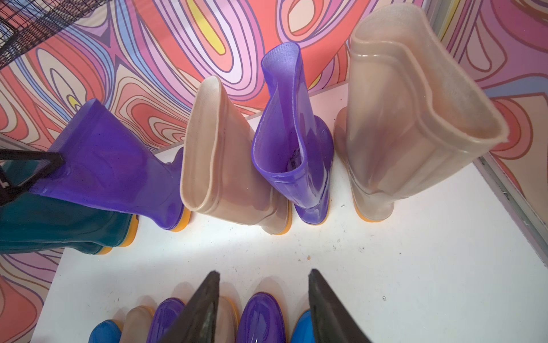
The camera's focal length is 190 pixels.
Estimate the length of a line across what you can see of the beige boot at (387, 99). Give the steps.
Physical span ≈ 14.4 cm
Edge pixels: (351, 42), (440, 180)
Span in the image = √((440 - 351)² + (180 - 42)²) = 164 px
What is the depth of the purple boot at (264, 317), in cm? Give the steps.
Physical span ≈ 7.0 cm
Edge pixels: (241, 317), (282, 317)
Span in the image = 282 - 241 = 41 px
Distance from the camera = focal length × physical span / span in the image = 190 × 7.0 / 41 = 32.4 cm
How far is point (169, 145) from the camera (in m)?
0.704
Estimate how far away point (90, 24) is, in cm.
40.0
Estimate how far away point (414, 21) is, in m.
0.176
